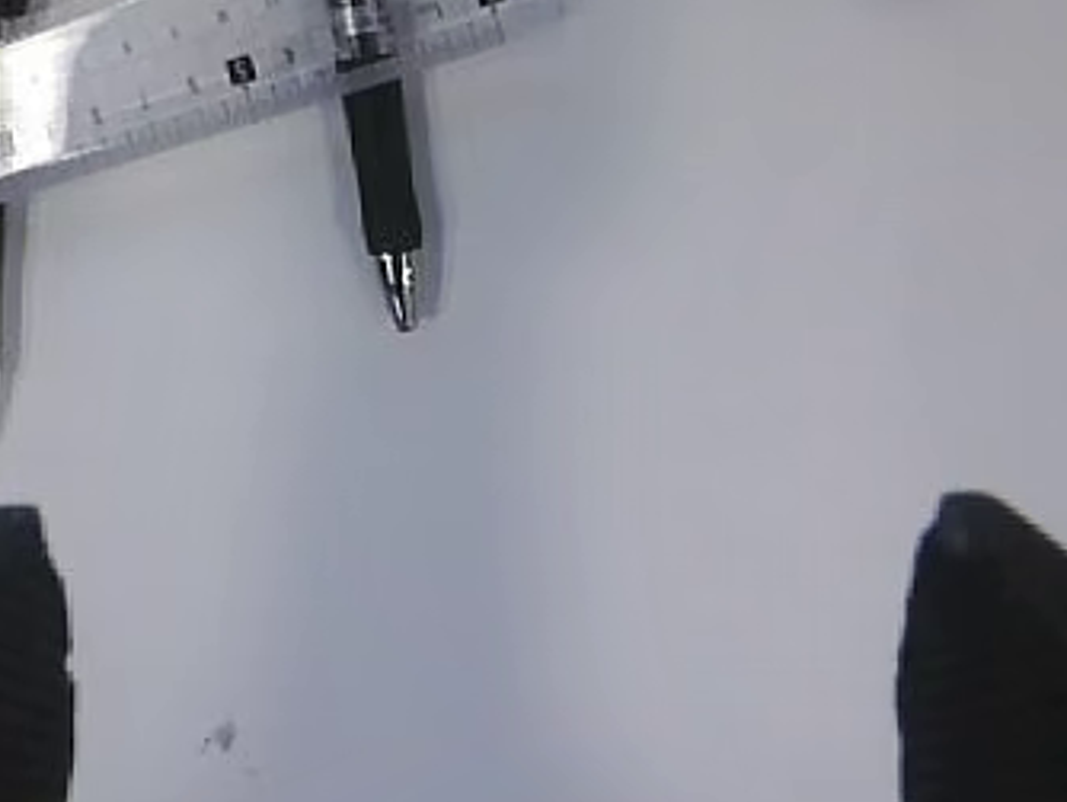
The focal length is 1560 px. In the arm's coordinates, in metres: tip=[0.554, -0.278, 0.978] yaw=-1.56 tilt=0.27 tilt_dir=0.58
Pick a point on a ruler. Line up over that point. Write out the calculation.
Ruler: pixel (132, 71)
Going straight down, the gripper lands at: (598, 161)
Gap right in the image ~ -0.090 m
Gap up in the image ~ 0.017 m
Image right, in the arm's axes = (cos(yaw), sin(yaw)) = (cos(-1.56), sin(-1.56)) = (0.011, -1.000)
Image up, in the arm's axes = (-sin(yaw), cos(yaw)) = (1.000, 0.011)
Move = gap right * image right + gap up * image up = -0.090 * (0.011, -1.000) + 0.017 * (1.000, 0.011) = (0.016, 0.090) m
Goal = tip + move = (0.554, -0.278) + (0.016, 0.090) = (0.570, -0.188) m
Distance to move = sqrt(0.016**2 + 0.090**2) = 0.091 m
Lined up before moving (within 0.02 m)? 0.091 >= 0.02, so no
